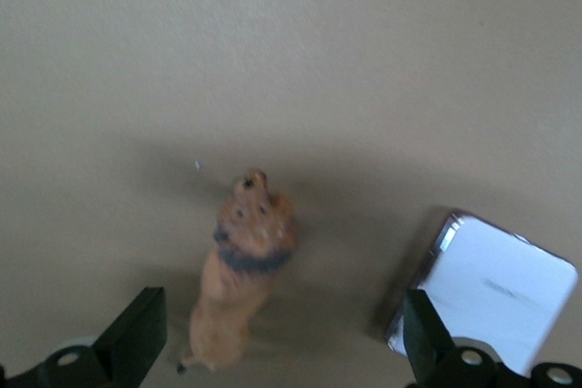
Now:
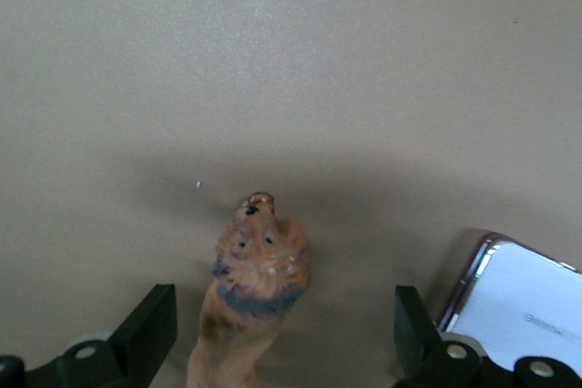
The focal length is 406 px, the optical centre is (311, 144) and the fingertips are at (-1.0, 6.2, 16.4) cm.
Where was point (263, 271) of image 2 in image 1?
[258, 235]
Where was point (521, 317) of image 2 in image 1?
[481, 282]
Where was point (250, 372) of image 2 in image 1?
[244, 327]
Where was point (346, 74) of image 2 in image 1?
[330, 68]
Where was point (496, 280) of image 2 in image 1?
[461, 251]
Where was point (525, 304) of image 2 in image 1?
[484, 272]
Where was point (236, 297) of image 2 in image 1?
[235, 257]
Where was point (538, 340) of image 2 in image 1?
[495, 302]
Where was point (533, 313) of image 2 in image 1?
[491, 279]
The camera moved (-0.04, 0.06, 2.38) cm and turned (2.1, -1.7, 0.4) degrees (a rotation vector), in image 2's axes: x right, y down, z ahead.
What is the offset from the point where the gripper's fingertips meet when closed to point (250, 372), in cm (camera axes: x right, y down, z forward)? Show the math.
In image 1: (244, 327)
Lens distortion: small
Without the rotation = (244, 327) rotated by (-2.1, 1.7, -0.4) degrees = (257, 345)
Parallax in y = 345 − 372 = -27 px
Pixels from centre = 345 − 144 = 201 px
Depth = (focal length × move down − pixels from centre × move ahead) ÷ parallax = (406 × 0.06 − 201 × 2.38) ÷ (-27) = (24.36 − 478.38) ÷ (-27) = -454.02 ÷ (-27) = 16.8 cm
Right of the camera = (x − centre x) × depth ÷ focal length = (250 − 311) × 16.8 ÷ 406 = -2.5 cm
Down from the camera = (y − centre y) × depth ÷ focal length = (372 − 144) × 16.8 ÷ 406 = 9.4 cm
From the fingertips = (right, down, depth) − fingertips = (-2.5, 9.4, 16.8) − (-1.0, 6.2, 16.4) = (-1.5, 3.2, 0.4) cm
Would the fingertips close on that exact spot? no
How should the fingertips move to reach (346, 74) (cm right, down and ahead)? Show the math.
In image 1: (330, 68)
Lens distortion: small
Without the rotation = (330, 68) rotated by (-2.1, 1.7, -0.4) degrees = (341, 83)
Parallax in y = 83 − 74 = 9 px, too small to triangulate
Depth ≈ 19.0 cm
Right of the camera = (x − centre x) × depth ÷ focal length = (346 − 311) × 19.0 ÷ 406 = 1.6 cm
Down from the camera = (y − centre y) × depth ÷ focal length = (74 − 144) × 19.0 ÷ 406 = -3.3 cm
From the fingertips = (right, down, depth) − fingertips = (1.6, -3.3, 19.0) − (-1.0, 6.2, 16.4) = (2.6, -9.5, 2.6) cm
Would the fingertips close on that exact spot? no
